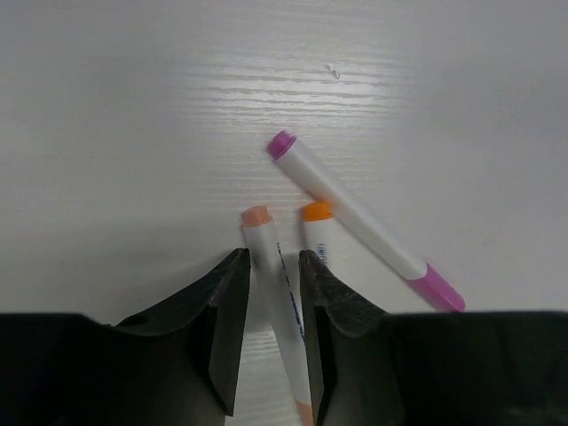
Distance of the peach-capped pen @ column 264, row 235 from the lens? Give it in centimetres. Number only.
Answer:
14.4
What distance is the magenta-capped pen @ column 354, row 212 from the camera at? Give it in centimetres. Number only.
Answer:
15.2
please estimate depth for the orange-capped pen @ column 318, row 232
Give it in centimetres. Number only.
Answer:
15.3
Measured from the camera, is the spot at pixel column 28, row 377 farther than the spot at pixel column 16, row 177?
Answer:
No.
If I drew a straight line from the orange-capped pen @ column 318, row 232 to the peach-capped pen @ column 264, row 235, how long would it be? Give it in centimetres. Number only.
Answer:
2.5
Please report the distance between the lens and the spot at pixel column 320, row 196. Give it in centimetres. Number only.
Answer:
15.1
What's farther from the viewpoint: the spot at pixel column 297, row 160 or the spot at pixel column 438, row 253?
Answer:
spot at pixel column 438, row 253
